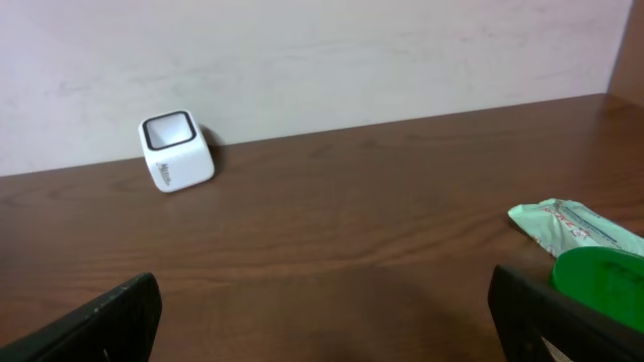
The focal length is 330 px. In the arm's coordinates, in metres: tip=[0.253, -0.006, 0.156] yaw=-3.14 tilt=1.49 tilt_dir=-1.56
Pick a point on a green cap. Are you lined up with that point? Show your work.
Green cap: pixel (603, 282)
Spot straight below the gripper: below the picture
Offset right in the picture ≈ 0.151 m
Offset up in the picture ≈ 0.068 m
Picture right, in the arm's axes = (cos(yaw), sin(yaw)) = (cos(-3.14), sin(-3.14)) = (-1.000, -0.002)
Picture up, in the arm's axes = (-sin(yaw), cos(yaw)) = (0.002, -1.000)
Move = offset right · picture right + offset up · picture up = 0.151 · (-1.000, -0.002) + 0.068 · (0.002, -1.000) = (-0.151, -0.068) m
Target = tip + move = (0.253, -0.006) + (-0.151, -0.068) = (0.102, -0.074) m
Length of the move = √((-0.151)² + (-0.068)²) = 0.166 m
Lined up (within 0.02 m)? 0.166 ≥ 0.02, so no
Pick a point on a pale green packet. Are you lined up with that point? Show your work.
Pale green packet: pixel (574, 226)
Spot straight below the gripper: below the picture
Offset right in the picture ≈ 0.209 m
Offset up in the picture ≈ 0.167 m
Picture right, in the arm's axes = (cos(yaw), sin(yaw)) = (cos(-3.14), sin(-3.14)) = (-1.000, -0.002)
Picture up, in the arm's axes = (-sin(yaw), cos(yaw)) = (0.002, -1.000)
Move = offset right · picture right + offset up · picture up = 0.209 · (-1.000, -0.002) + 0.167 · (0.002, -1.000) = (-0.209, -0.167) m
Target = tip + move = (0.253, -0.006) + (-0.209, -0.167) = (0.044, -0.173) m
Length of the move = √((-0.209)² + (-0.167)²) = 0.268 m
Lined up (within 0.02 m)? 0.268 ≥ 0.02, so no
